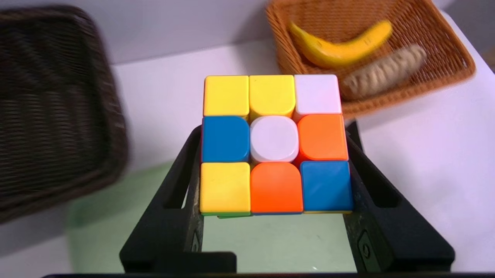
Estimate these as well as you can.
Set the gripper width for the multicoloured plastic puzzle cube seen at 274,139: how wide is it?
5.7 centimeters.
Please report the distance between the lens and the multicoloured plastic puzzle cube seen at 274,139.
9.8 centimeters.
